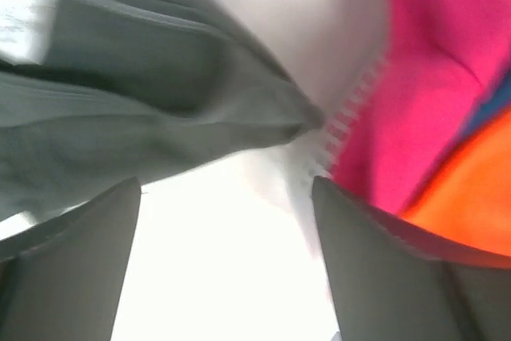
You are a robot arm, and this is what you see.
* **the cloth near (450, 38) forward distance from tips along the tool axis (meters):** 0.066
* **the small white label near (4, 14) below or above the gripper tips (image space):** above
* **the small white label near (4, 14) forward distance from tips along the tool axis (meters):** 0.085
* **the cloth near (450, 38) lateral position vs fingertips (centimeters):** 10.9 to the right
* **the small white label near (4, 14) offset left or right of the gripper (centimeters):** 11.2 to the left
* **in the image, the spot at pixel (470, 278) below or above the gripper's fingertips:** below
